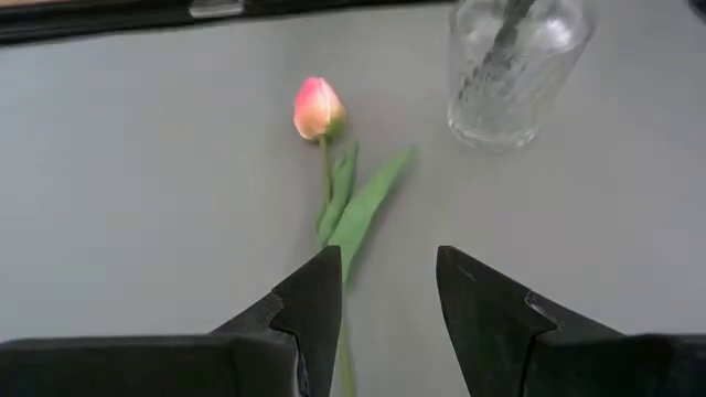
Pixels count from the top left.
**Question:** How far are the fingers' ends from the pink-and-peach tulip bud? Tell me briefly.
**Answer:** 144mm in a straight line.

